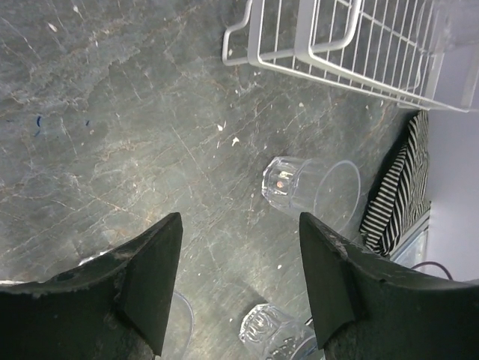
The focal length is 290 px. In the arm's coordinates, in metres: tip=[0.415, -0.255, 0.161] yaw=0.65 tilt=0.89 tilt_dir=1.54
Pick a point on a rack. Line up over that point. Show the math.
Rack: pixel (375, 48)
Spot straight below the gripper: (140, 171)
Offset right in the image ≈ 0.375 m
Offset up in the image ≈ 0.146 m
Image right, in the arm's axes = (cos(yaw), sin(yaw)) = (cos(0.65), sin(0.65)) = (0.796, 0.605)
Image up, in the arm's axes = (-sin(yaw), cos(yaw)) = (-0.605, 0.796)
Move = offset right × image right + offset up × image up = 0.375 × (0.796, 0.605) + 0.146 × (-0.605, 0.796) = (0.210, 0.343) m
New position = tip + move = (0.415, -0.255) + (0.210, 0.343) = (0.625, 0.088) m
Distance to move = √(0.210² + 0.343²) = 0.402 m
Lined up before the move (within 0.02 m)? 0.402 ≥ 0.02, so no
